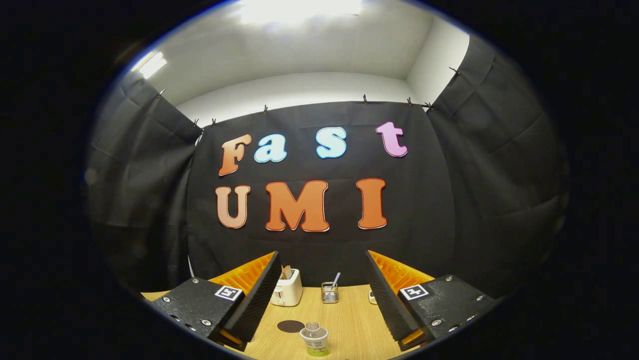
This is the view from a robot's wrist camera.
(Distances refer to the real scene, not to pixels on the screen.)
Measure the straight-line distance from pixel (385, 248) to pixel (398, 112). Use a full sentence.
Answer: The distance separating pixel (385, 248) and pixel (398, 112) is roughly 103 cm.
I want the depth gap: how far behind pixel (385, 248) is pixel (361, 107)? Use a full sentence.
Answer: Pixel (361, 107) sits deeper in the scene than pixel (385, 248), by 30 cm.
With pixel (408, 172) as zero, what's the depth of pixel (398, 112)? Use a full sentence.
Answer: The depth gap between pixel (408, 172) and the farther pixel (398, 112) is 15 cm.
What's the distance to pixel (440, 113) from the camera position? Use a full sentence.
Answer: Along the camera's viewing axis, pixel (440, 113) is 90 cm out.
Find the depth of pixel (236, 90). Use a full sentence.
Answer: In camera coordinates, pixel (236, 90) has a depth of 166 cm.
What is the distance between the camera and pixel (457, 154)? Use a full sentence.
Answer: In this image, the depth of pixel (457, 154) is roughly 75 cm.
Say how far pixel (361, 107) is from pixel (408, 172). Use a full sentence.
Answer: The straight-line distance between pixel (361, 107) and pixel (408, 172) is 63 cm.
